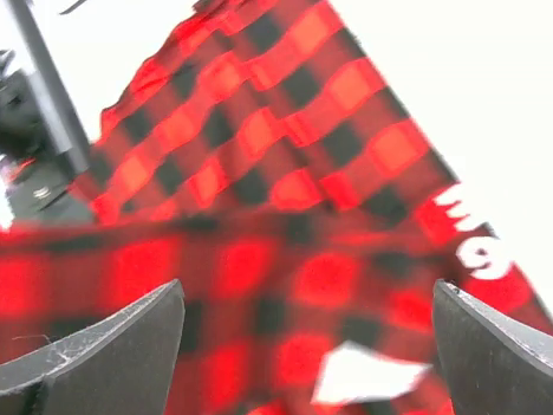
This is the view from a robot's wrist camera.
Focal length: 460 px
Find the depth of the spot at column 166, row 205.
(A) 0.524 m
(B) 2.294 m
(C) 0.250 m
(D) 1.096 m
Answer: A
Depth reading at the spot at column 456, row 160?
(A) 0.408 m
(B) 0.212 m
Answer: A
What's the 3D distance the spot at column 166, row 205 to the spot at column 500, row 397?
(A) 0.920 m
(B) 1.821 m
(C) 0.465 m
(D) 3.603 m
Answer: C
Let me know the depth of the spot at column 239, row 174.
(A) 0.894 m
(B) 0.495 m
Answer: B
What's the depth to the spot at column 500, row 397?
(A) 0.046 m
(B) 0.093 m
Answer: B
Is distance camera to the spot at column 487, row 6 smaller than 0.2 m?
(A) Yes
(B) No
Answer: B
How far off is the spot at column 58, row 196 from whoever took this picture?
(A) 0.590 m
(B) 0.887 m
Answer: A
